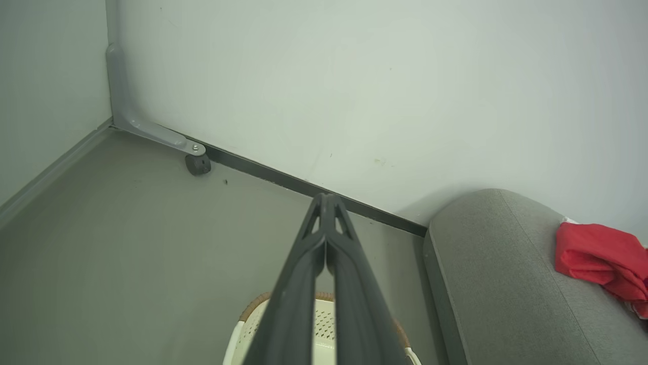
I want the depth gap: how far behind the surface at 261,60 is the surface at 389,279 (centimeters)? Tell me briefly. The surface at 389,279 sits deeper in the scene than the surface at 261,60, by 19 centimetres.
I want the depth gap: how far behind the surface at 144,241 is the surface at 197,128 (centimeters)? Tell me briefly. The surface at 197,128 sits deeper in the scene than the surface at 144,241, by 15 centimetres.
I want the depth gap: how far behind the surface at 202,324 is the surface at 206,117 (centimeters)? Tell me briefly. The surface at 206,117 sits deeper in the scene than the surface at 202,324, by 17 centimetres.
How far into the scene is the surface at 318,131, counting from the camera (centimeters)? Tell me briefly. The camera sees the surface at 318,131 at a depth of 63 centimetres.
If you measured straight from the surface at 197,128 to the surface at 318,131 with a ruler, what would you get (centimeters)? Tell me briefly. The distance of the surface at 197,128 from the surface at 318,131 is about 32 centimetres.
